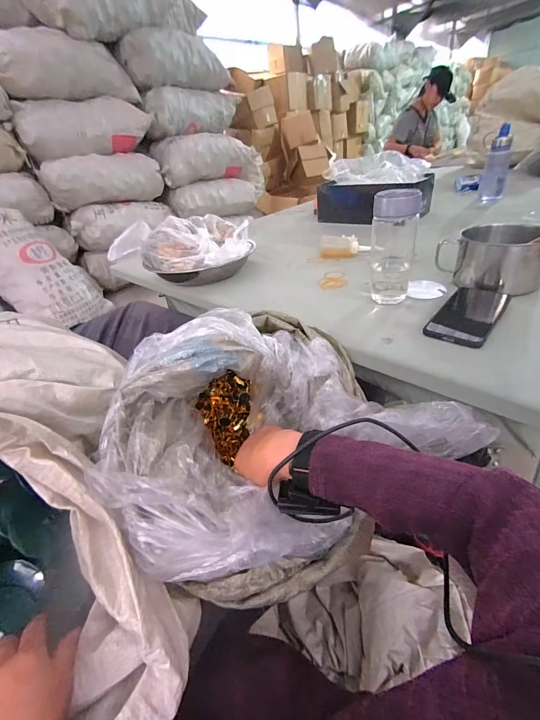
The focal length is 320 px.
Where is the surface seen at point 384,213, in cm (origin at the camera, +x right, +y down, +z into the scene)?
(17.6, -22.5, 49.7)

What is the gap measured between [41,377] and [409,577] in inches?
31.49

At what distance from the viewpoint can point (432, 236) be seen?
2.654 feet

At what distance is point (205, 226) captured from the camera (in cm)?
76.3

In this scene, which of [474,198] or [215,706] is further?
[474,198]

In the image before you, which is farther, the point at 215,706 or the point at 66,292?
the point at 66,292

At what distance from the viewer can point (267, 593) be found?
1.218 feet

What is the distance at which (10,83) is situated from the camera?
6.153ft

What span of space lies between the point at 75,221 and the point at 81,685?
2552mm

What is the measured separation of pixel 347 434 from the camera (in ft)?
1.361

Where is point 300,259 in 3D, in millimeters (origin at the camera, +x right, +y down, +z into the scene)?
(76, -250, 803)

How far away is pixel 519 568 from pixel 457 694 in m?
0.090

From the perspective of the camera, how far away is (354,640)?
2.070 feet

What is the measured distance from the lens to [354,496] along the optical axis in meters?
0.320

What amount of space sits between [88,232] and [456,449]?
258.5cm

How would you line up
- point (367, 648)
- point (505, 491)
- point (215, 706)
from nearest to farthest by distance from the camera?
point (505, 491)
point (215, 706)
point (367, 648)

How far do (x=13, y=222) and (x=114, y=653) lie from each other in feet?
7.264

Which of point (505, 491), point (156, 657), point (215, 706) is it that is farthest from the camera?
point (215, 706)

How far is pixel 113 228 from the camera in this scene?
2.315 meters

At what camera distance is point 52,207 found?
2.154 meters

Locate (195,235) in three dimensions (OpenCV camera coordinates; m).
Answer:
(-0.168, -0.280, 0.728)

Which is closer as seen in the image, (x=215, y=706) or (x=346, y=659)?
(x=215, y=706)

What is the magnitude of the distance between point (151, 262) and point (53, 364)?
0.326 metres
